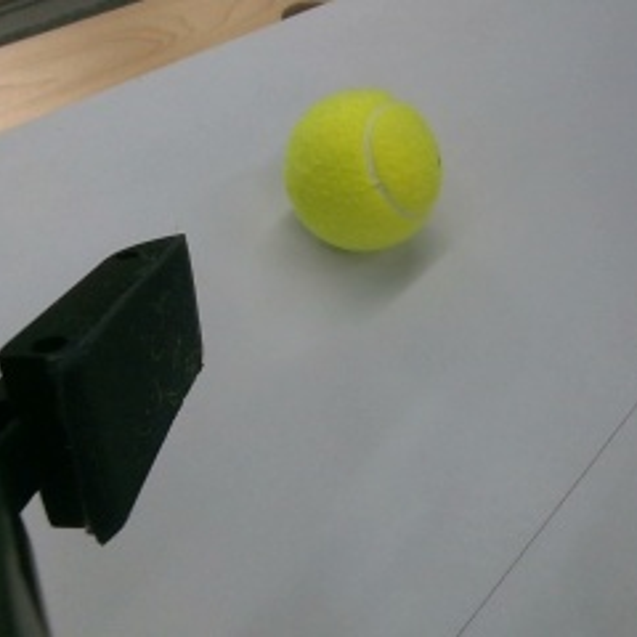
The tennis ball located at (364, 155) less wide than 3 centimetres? no
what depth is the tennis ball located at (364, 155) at 21.4 centimetres
